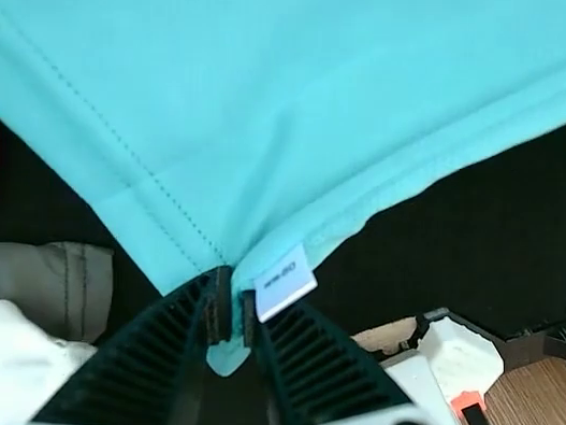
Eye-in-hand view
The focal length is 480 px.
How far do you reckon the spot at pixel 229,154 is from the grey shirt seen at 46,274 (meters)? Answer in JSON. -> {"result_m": 0.077}
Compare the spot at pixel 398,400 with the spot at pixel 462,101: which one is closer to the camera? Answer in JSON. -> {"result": "spot at pixel 398,400"}
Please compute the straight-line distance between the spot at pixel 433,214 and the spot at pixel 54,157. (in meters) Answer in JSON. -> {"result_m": 0.144}
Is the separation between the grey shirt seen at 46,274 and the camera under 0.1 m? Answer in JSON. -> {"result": false}
